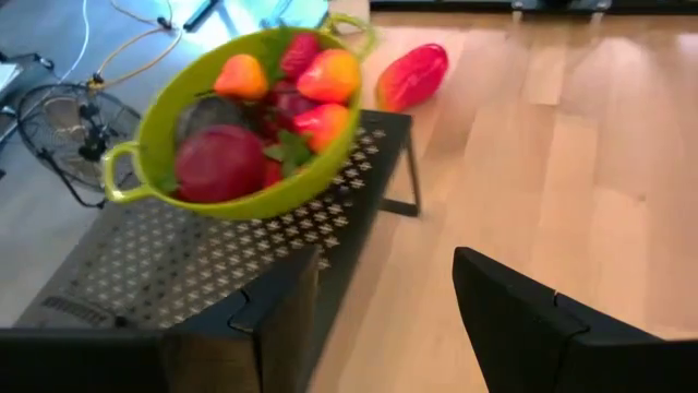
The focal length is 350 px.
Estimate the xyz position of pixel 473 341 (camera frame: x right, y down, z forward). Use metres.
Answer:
(0.032, 0.037, 0.092)

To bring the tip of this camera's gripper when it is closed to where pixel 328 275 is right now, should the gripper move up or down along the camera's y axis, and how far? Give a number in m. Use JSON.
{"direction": "down", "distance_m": 0.029}

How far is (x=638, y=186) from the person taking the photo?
0.365 meters

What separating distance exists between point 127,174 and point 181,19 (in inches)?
63.59

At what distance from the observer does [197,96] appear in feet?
0.864

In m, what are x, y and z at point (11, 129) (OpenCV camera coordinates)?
(-2.222, -0.462, 2.282)

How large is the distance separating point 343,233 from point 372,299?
15.3cm

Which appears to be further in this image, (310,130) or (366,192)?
(366,192)

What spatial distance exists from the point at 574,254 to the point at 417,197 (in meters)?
0.163

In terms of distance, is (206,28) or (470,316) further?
(206,28)

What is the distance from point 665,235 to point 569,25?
343 mm

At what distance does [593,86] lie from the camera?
446mm

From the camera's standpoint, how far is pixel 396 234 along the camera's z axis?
399 millimetres

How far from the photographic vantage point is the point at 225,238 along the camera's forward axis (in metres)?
0.258

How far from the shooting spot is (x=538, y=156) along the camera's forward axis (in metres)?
0.411

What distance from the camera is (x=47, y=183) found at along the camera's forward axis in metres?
1.935

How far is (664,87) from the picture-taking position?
421mm

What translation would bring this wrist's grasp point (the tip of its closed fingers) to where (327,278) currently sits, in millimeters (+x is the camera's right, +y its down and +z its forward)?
(-25, 31, 114)

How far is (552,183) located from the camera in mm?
388

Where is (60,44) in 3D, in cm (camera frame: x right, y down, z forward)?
(-238.3, -127.5, 285.5)

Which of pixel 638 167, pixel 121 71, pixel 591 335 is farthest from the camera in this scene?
pixel 121 71

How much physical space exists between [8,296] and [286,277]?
85.71 inches

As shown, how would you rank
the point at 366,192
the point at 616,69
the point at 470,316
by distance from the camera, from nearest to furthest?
the point at 470,316 → the point at 366,192 → the point at 616,69

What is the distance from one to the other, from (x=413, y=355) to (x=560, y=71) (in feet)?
1.359

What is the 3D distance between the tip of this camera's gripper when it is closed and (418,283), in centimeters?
26.9

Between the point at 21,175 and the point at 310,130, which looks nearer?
the point at 310,130

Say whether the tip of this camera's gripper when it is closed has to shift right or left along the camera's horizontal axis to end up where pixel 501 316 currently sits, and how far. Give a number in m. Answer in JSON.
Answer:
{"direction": "right", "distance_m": 0.023}
